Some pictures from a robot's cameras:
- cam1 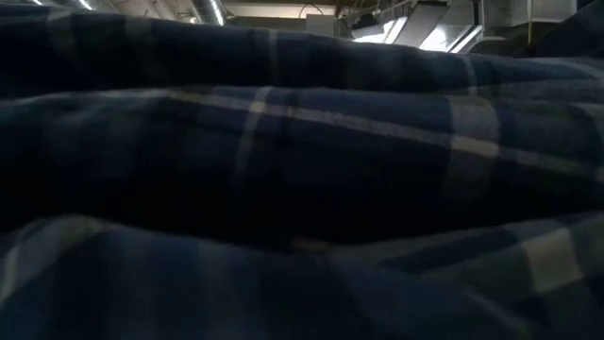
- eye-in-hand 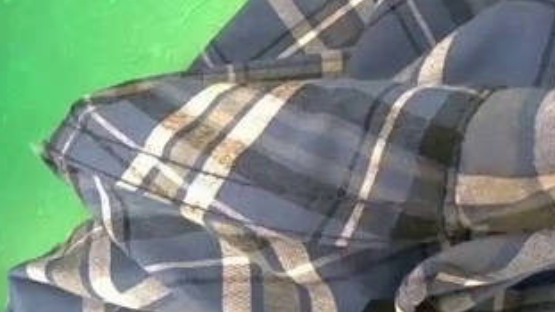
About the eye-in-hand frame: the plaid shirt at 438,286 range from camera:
4.4 in.
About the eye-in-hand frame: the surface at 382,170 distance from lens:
5.0 in.
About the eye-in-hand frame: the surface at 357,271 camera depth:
5.0 in.
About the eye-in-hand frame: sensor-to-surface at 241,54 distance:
7.2 in.
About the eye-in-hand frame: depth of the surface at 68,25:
7.9 in.
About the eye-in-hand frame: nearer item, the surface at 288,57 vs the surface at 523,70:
The surface at 523,70.
